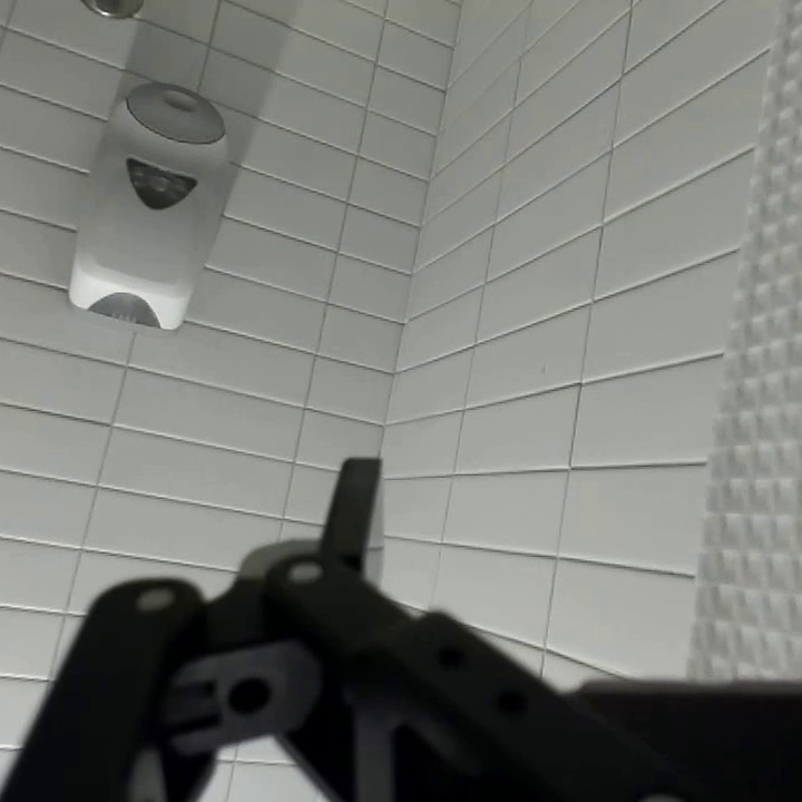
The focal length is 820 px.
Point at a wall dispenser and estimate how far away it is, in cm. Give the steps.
Position in the image: (160, 176)
Edges: (120, 318), (186, 89)
Span in the image = √((186 − 120)² + (318 − 89)²) = 238 px
Physical span ≈ 27.9 cm
Distance from the camera = focal length × physical span ÷ span in the image = 820 × 27.9 ÷ 238 = 96.1 cm
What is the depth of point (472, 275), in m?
0.969
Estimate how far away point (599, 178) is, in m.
0.753
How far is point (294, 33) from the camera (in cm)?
113.9
